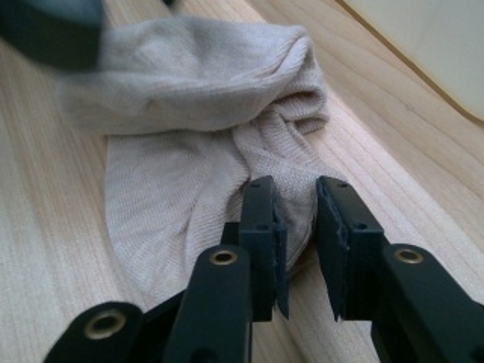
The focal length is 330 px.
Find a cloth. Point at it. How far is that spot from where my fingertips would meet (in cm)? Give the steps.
Where the fingertips would meet: at (293, 200), depth: about 11.2 cm
Cloth: at (201, 94), depth: about 9.6 cm
Forward = object depth - fingertip depth = 9.6 - 11.2 = -1.6 cm
Right of the fingertips: about -2.8 cm
Down from the fingertips: about -3.2 cm
Distance = sqrt(forward^2 + right^2 + down^2) = sqrt((-1.6)^2 + (-2.8)^2 + (-3.2)^2) = 4.5 cm
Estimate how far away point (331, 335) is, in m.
0.101
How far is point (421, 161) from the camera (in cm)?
13.2
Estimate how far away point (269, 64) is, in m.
0.104
